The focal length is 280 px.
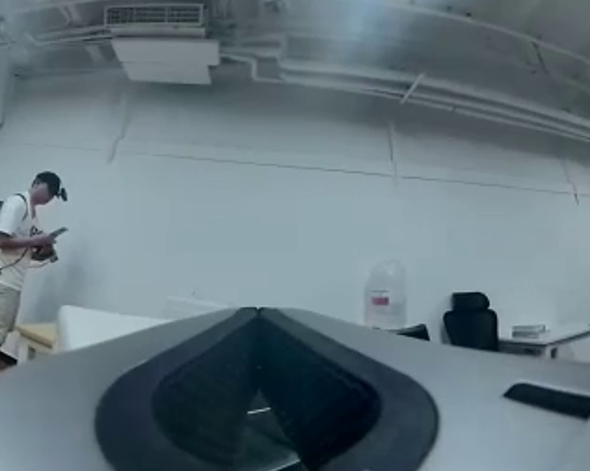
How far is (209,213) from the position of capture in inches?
90.40

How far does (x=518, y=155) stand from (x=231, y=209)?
3166mm

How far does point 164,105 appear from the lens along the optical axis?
2.465m

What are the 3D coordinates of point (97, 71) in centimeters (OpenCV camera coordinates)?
(-228.5, -180.2, 238.9)

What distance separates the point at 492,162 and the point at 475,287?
1334 mm

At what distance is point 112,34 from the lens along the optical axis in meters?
1.737

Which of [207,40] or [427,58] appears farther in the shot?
[427,58]

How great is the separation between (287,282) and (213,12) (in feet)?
8.140

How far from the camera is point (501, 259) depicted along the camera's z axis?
2418 mm

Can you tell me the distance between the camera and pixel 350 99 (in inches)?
104.91

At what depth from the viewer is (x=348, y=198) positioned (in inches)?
95.72

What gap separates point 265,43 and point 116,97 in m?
1.783

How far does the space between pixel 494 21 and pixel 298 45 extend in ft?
7.485

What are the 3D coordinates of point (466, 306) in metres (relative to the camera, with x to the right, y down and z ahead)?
(1.397, 0.624, 2.198)

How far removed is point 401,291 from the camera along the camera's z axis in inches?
79.96

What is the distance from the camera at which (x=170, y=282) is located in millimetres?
2152

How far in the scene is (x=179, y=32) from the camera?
69.76 inches

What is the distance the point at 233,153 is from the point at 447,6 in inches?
107.68

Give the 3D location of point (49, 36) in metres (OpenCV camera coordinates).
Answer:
(-2.565, -1.944, 1.774)

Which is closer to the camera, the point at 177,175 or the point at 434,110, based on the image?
the point at 177,175

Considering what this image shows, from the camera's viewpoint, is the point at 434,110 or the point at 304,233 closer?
the point at 304,233
